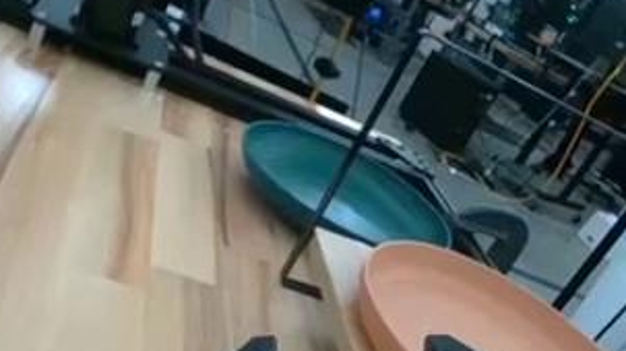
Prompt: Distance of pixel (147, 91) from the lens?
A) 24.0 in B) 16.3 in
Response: A

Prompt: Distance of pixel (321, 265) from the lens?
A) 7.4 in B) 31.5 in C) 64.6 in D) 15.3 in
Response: D

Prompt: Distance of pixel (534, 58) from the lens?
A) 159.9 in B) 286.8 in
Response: A

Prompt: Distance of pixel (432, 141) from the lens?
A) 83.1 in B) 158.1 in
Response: B

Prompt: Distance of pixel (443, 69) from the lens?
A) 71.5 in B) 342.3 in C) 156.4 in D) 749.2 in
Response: C

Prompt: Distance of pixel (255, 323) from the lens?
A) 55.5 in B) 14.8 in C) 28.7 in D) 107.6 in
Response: B

